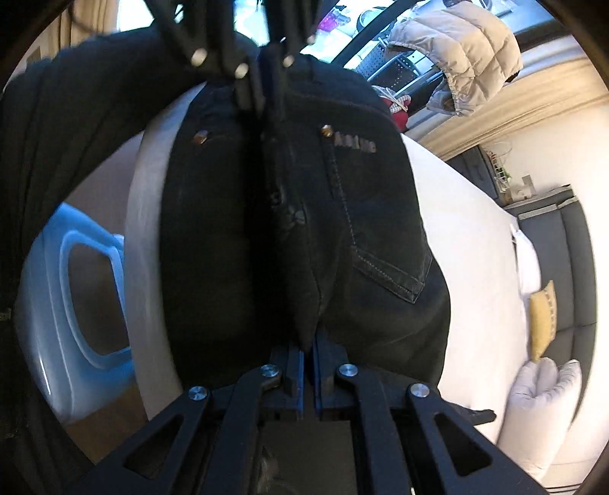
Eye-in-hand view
1. For this image, determine the depth of the point at column 206, row 354. (Unit: cm)
12.5cm.
2. From where this photo was taken, how far away is the point at column 242, row 335 in cm?
12.8cm.
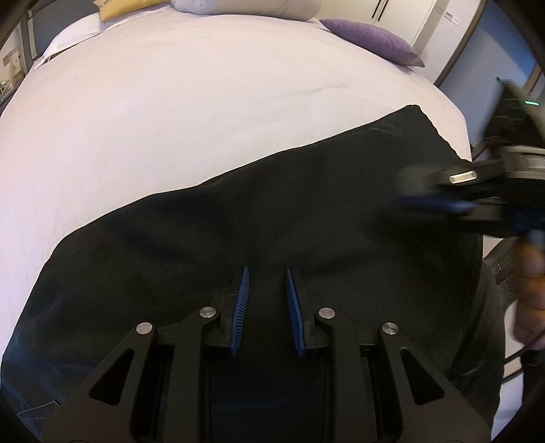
3. For this image, determine the depth of the point at column 318, row 154. (Unit: cm)
17.7cm.
4. From where this photo was taken, how far away is the point at column 280, row 217 in cm?
15.3cm.
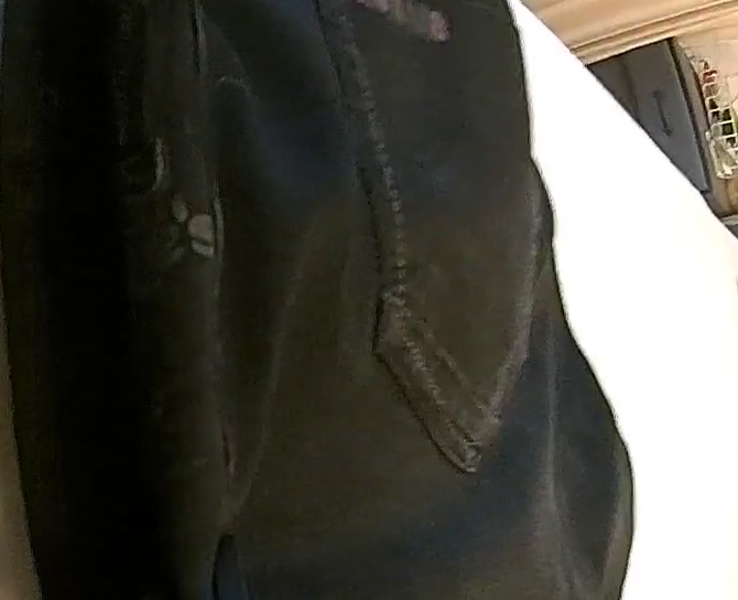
5. For this image, determine the depth of the point at column 657, row 362. (Unit: cm)
56.1cm.
6. From where this photo was taken, how far away is the point at column 641, row 289 in cm?
53.8cm.
